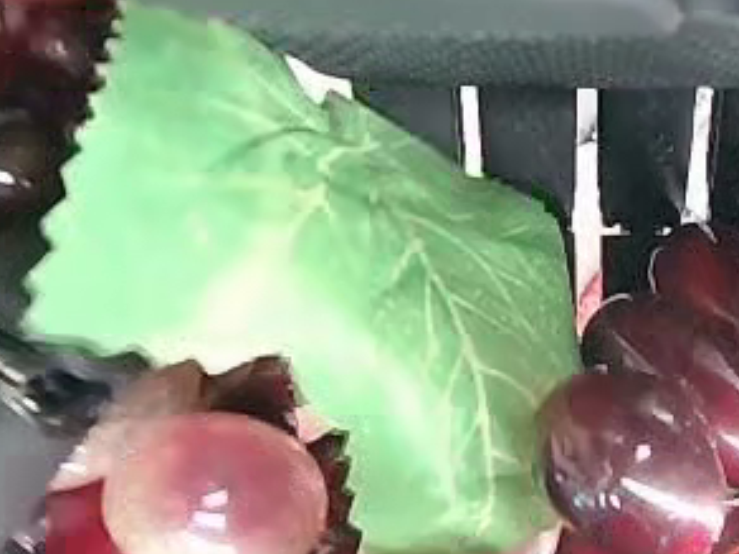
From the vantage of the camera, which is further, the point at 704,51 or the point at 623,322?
the point at 623,322

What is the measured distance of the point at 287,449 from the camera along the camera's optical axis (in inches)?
3.76

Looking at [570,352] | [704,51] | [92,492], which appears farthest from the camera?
[92,492]

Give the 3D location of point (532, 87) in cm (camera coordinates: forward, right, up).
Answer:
(9.5, 2.0, 2.4)

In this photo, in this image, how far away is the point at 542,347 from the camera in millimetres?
89

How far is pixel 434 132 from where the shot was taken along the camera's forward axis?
10.1 centimetres

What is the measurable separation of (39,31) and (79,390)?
0.048 m

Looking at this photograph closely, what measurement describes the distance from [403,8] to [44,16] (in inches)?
2.51

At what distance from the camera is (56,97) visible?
4.55 inches

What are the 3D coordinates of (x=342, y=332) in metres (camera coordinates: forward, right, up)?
(0.082, -0.002, -0.006)

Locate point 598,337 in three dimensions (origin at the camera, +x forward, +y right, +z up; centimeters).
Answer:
(9.7, 3.0, -0.8)

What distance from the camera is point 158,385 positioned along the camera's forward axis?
101 millimetres

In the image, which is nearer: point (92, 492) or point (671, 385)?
point (671, 385)

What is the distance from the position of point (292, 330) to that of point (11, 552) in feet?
0.251

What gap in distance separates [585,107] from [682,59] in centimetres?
2.4

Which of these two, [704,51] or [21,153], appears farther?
[21,153]

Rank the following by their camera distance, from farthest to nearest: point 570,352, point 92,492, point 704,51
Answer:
point 92,492 > point 570,352 > point 704,51

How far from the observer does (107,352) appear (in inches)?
3.40

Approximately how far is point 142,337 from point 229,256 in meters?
0.011

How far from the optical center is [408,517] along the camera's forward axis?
0.083 m

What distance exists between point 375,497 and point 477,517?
0.036 ft

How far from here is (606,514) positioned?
0.251ft

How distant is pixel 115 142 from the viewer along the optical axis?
8.5 cm
